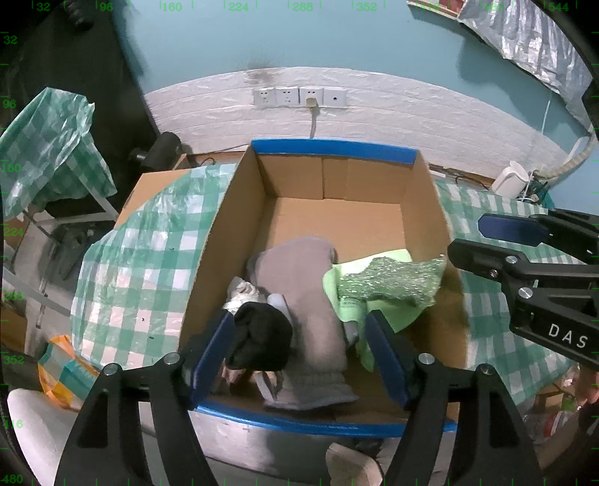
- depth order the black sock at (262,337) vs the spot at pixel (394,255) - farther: The spot at pixel (394,255)
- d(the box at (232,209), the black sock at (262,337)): 146mm
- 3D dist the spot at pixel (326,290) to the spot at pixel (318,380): 84mm
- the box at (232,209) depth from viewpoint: 247mm
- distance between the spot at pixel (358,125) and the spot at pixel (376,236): 662mm
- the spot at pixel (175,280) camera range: 311mm
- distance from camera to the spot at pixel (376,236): 315mm
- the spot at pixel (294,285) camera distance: 242mm
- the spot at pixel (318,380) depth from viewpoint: 171mm
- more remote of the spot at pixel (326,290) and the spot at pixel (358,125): The spot at pixel (358,125)
